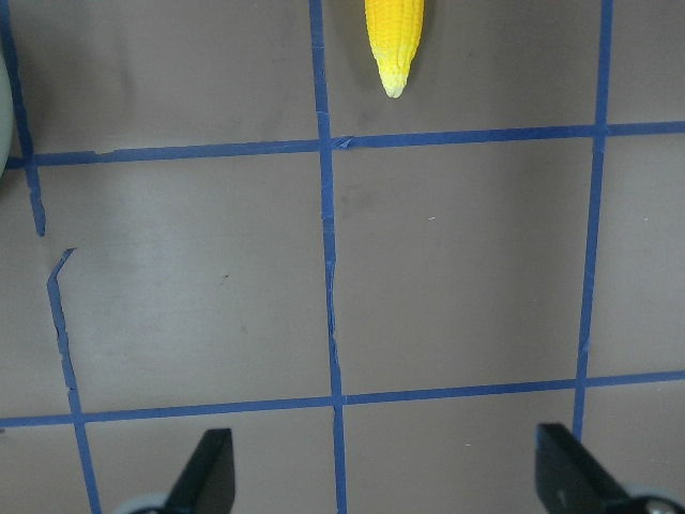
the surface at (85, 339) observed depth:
46 centimeters
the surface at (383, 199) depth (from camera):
44 centimeters
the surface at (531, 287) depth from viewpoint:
47 centimeters
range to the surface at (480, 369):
49 centimeters
